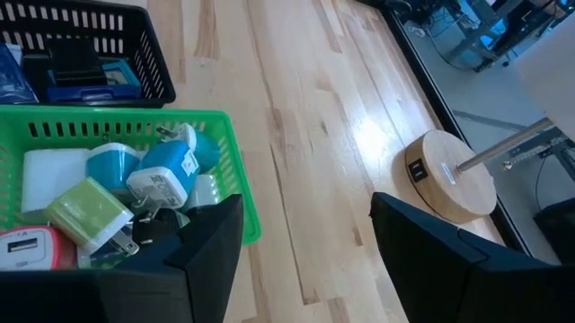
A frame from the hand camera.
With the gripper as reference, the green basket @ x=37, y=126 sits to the left.
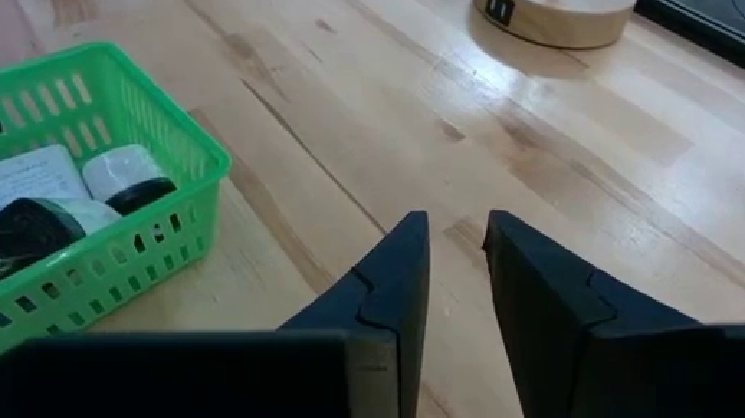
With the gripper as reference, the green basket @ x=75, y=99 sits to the left.
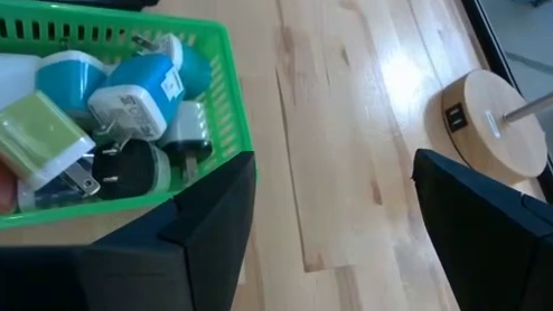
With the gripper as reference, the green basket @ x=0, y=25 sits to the left.
